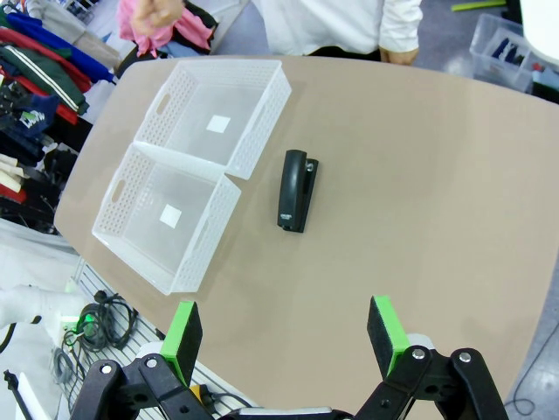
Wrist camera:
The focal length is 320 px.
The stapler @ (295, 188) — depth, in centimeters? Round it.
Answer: 45 cm
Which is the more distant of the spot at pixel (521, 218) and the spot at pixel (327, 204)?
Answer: The spot at pixel (327, 204)
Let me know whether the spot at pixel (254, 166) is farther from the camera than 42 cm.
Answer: Yes
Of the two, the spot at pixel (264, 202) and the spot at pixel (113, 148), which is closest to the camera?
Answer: The spot at pixel (264, 202)
